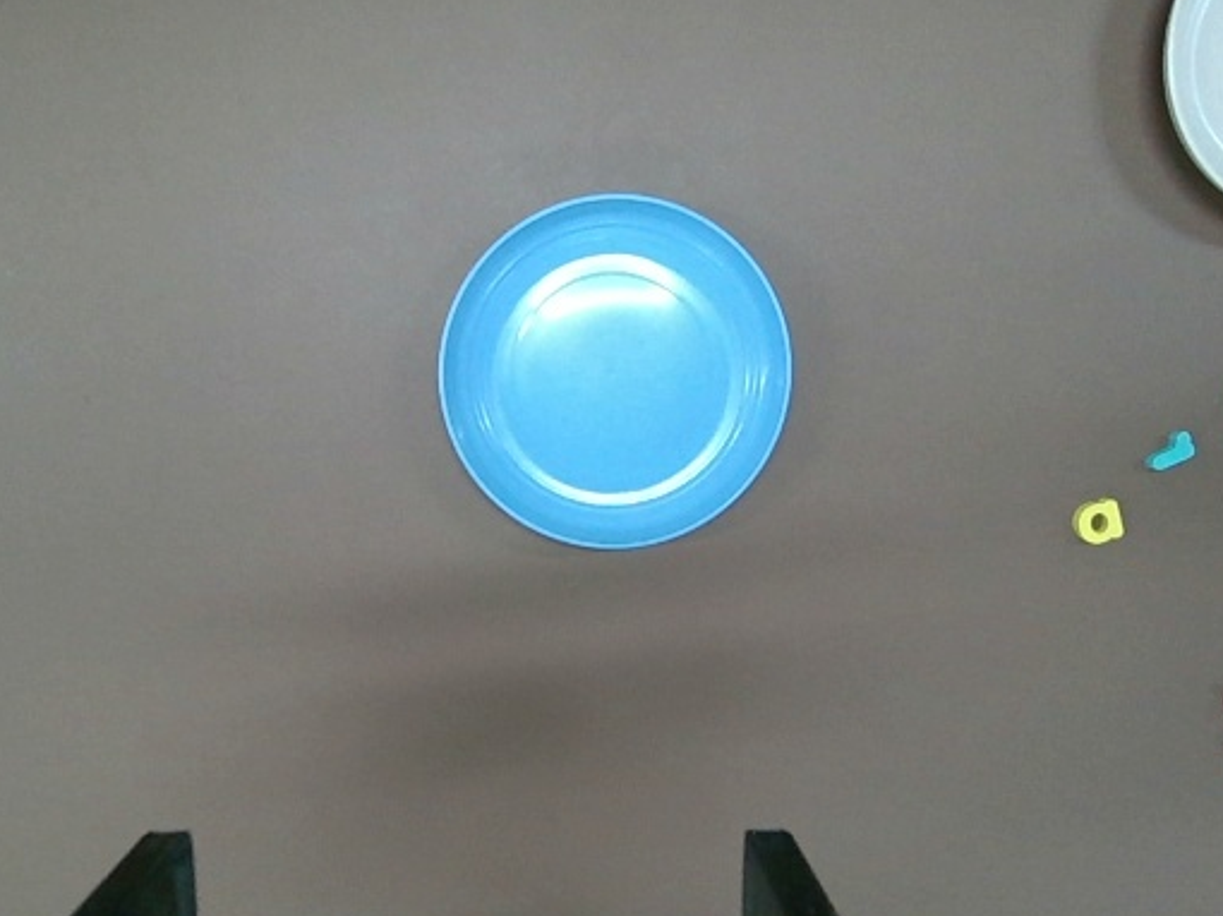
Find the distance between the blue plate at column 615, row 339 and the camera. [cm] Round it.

54 cm

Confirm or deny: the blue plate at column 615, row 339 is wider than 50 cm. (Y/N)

N

